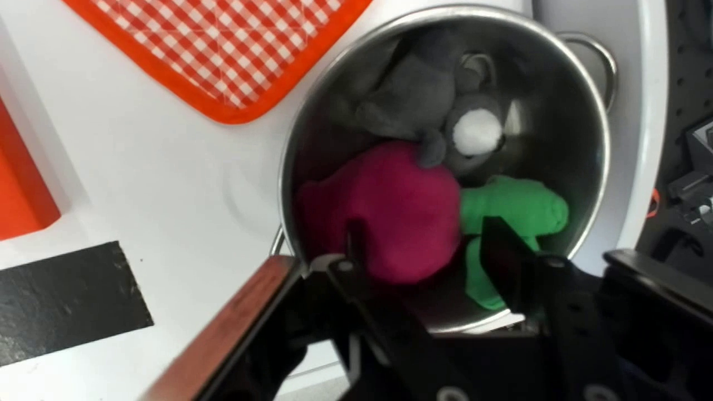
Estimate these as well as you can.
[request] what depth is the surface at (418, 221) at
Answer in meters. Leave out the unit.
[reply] 0.152
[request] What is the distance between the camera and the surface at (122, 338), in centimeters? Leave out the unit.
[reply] 21.3
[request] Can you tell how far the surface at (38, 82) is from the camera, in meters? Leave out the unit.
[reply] 0.169
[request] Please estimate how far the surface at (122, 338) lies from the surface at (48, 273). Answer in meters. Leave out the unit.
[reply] 0.049
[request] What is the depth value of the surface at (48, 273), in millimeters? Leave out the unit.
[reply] 195
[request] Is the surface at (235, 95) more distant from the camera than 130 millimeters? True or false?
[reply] True
